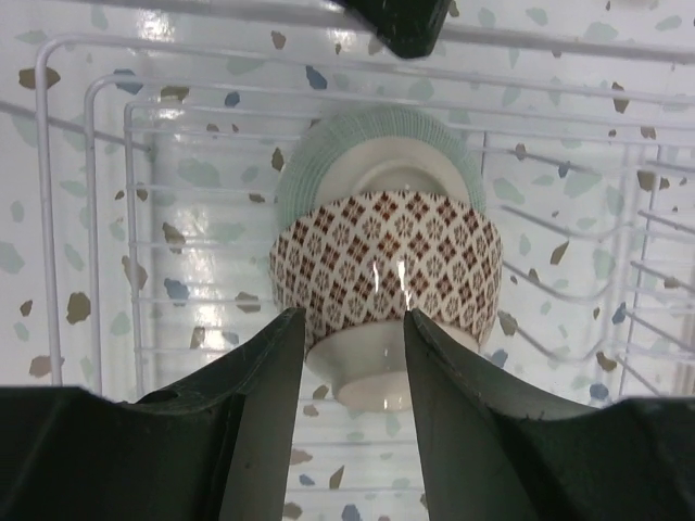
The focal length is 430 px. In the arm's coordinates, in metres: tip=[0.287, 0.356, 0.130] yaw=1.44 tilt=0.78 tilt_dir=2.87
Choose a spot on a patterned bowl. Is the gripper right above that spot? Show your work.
Patterned bowl: pixel (375, 255)
Going straight down, the gripper lands at: (347, 311)
Gap right in the picture ≈ 0.010 m
Gap up in the picture ≈ 0.022 m
Picture right, in the arm's axes = (cos(yaw), sin(yaw)) = (cos(1.44), sin(1.44)) = (0.130, 0.991)
Picture up, in the arm's axes = (-sin(yaw), cos(yaw)) = (-0.991, 0.130)
Move = gap right * picture right + gap up * picture up = 0.010 * (0.130, 0.991) + 0.022 * (-0.991, 0.130) = (-0.021, 0.013) m
Goal = tip + move = (0.287, 0.356) + (-0.021, 0.013) = (0.266, 0.369) m
Distance to move = sqrt((-0.021)^2 + 0.013^2) = 0.025 m
Lined up (within 0.02 m)? 0.025 >= 0.02, so no
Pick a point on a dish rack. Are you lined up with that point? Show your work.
Dish rack: pixel (584, 156)
Going straight down, the gripper lands at: (347, 311)
Gap right in the picture ≈ 0.165 m
Gap up in the picture ≈ 0.075 m
Picture right, in the arm's axes = (cos(yaw), sin(yaw)) = (cos(1.44), sin(1.44)) = (0.130, 0.991)
Picture up, in the arm's axes = (-sin(yaw), cos(yaw)) = (-0.991, 0.130)
Move = gap right * picture right + gap up * picture up = 0.165 * (0.130, 0.991) + 0.075 * (-0.991, 0.130) = (-0.053, 0.173) m
Goal = tip + move = (0.287, 0.356) + (-0.053, 0.173) = (0.234, 0.529) m
Distance to move = sqrt((-0.053)^2 + 0.173^2) = 0.181 m
Lined up (within 0.02 m)? 0.181 >= 0.02, so no
